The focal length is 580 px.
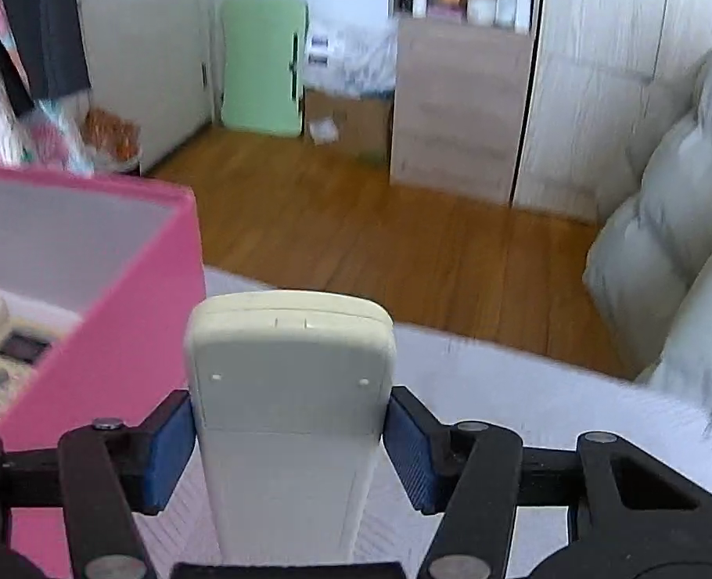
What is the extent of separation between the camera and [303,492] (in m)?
0.133

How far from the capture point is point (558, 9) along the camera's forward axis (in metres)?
1.585

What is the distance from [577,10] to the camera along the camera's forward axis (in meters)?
1.565

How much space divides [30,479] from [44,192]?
0.959 ft

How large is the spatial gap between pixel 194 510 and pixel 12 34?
101.4 cm

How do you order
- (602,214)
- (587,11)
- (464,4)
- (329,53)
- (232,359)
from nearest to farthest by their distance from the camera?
1. (232,359)
2. (602,214)
3. (587,11)
4. (464,4)
5. (329,53)

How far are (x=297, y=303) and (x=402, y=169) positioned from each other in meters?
2.087

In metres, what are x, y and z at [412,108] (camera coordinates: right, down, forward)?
(0.210, -0.637, 1.979)

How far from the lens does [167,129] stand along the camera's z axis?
220.7cm

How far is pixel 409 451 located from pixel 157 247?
19.0 centimetres

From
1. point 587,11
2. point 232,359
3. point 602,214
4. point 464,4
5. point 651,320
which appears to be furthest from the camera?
point 464,4

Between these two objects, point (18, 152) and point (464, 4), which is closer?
point (18, 152)

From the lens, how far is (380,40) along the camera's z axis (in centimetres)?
202.8

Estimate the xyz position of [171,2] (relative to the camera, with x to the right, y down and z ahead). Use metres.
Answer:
(-0.697, -1.125, 1.985)

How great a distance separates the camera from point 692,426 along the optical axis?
327 mm

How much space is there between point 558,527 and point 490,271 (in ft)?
5.006

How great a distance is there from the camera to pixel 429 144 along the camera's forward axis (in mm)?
2040

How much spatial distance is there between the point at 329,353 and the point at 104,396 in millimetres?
162

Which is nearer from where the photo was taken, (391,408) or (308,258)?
(391,408)

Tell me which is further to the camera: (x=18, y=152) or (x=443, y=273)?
(x=443, y=273)

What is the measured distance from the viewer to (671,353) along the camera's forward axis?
2.031 feet

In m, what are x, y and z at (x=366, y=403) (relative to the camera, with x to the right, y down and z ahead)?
(0.002, 0.024, 0.122)

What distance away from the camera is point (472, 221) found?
197.4 centimetres
